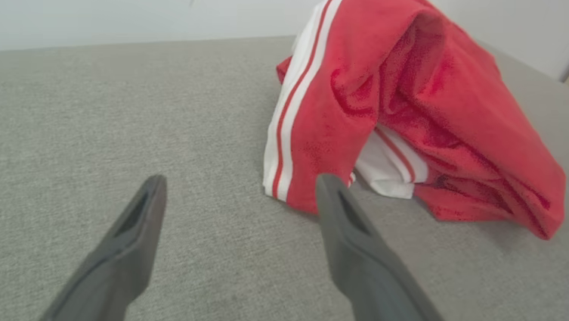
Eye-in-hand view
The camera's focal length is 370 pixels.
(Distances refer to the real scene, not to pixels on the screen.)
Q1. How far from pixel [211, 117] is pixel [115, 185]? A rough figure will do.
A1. Close to 0.10 metres.

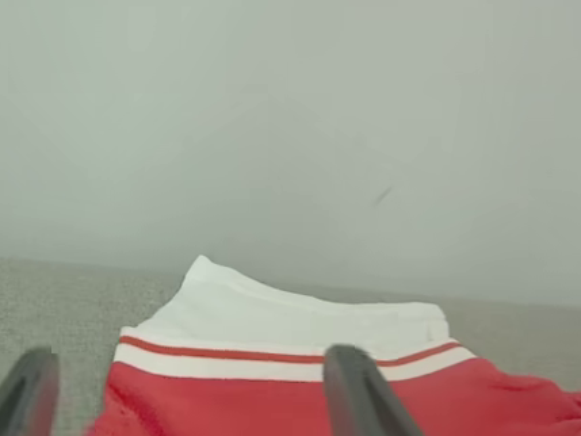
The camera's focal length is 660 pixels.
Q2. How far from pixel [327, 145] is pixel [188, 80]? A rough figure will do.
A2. Close to 0.11 metres.

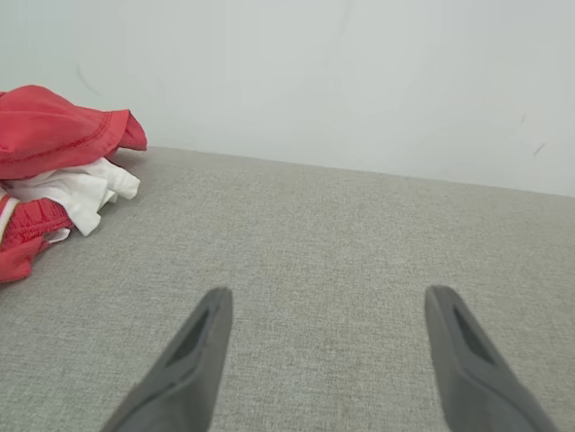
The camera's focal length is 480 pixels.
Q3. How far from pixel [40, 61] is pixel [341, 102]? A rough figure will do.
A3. Close to 0.38 metres.

